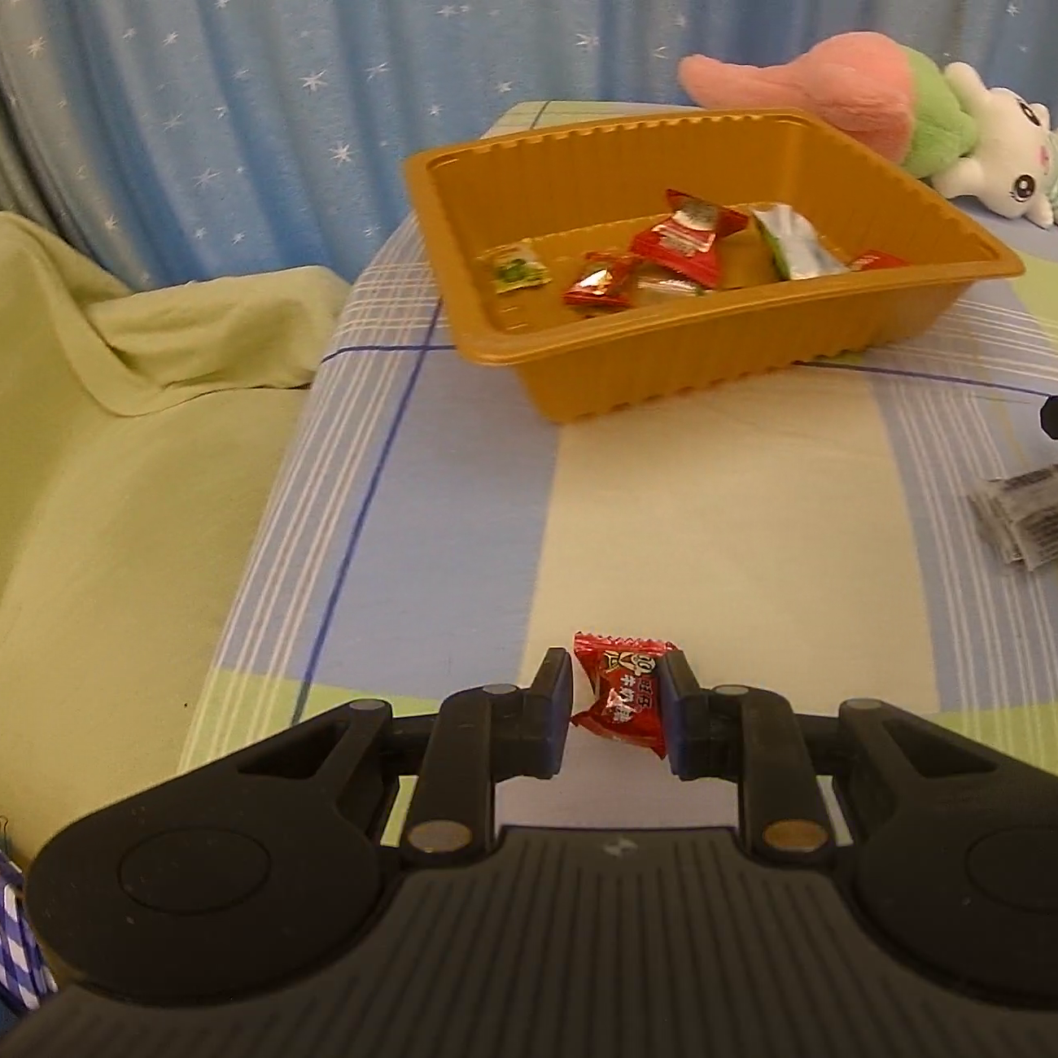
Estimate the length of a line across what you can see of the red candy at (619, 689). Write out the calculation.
True size: about 2.8 cm
Edge pixels: (615, 739), (625, 638)
Size in pixels = sqrt((625 - 615)^2 + (739 - 638)^2) = 101 px
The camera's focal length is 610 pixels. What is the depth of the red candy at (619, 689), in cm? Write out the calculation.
Depth = focal length * true size / size in pixels = 610 * 2.8 / 101 = 16.9 cm
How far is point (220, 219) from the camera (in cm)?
71.5
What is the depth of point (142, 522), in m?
0.643
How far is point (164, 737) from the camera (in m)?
0.487
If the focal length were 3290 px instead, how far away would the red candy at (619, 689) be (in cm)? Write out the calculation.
Depth = focal length * true size / size in pixels = 3290 * 2.8 / 101 = 91.2 cm
